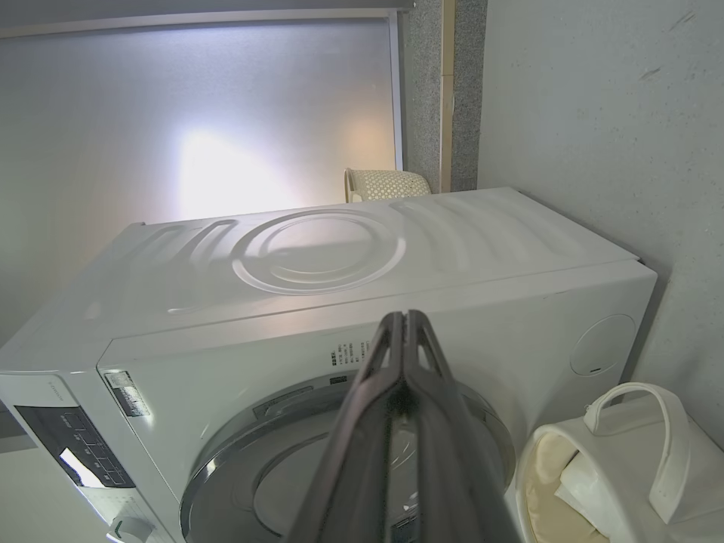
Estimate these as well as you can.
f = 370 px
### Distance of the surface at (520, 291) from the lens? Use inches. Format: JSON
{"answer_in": 18}

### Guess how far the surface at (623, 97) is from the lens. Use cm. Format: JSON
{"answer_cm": 53}

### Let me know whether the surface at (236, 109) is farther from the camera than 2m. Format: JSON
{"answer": false}

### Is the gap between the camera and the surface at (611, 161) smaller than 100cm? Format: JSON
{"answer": true}

